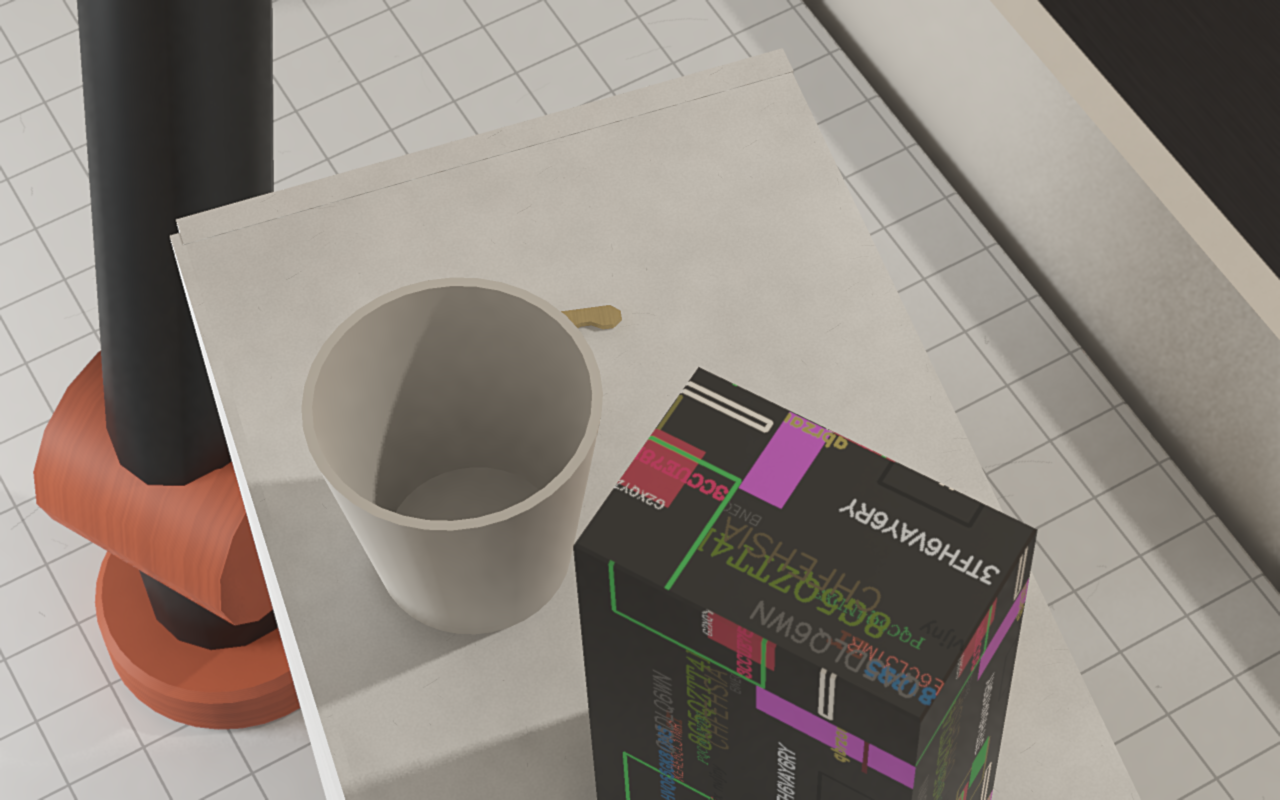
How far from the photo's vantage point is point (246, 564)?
4.152 ft

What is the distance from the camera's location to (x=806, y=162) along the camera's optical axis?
3.113ft

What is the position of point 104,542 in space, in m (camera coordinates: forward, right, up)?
(1.284, -0.239, -0.064)

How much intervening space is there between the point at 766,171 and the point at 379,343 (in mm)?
175

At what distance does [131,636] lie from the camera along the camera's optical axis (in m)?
1.37

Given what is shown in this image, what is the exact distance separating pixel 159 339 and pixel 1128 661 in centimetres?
49.9

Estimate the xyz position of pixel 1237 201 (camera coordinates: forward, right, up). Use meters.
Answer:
(2.381, 0.494, 0.164)

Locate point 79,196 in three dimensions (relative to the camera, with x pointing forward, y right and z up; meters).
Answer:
(1.557, -0.303, 0.110)

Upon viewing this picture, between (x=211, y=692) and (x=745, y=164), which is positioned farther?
(x=211, y=692)

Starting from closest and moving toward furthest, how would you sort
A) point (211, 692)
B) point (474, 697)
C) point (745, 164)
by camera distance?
point (474, 697) < point (745, 164) < point (211, 692)

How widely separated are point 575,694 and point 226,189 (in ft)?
1.20

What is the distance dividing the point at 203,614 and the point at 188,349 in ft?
0.61

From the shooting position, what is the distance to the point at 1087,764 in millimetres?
827

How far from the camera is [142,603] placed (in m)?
1.38

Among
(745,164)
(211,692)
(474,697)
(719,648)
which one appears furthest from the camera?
(211,692)

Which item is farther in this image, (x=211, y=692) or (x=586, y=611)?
(x=211, y=692)

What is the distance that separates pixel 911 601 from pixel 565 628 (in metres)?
0.20

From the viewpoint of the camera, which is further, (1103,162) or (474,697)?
(1103,162)

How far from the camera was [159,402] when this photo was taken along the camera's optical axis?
1.22 m

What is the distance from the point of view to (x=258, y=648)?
1.36 m

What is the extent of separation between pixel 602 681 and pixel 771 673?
71 mm

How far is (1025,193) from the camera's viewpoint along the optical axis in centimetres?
149.2

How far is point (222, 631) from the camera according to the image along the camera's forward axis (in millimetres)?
1349
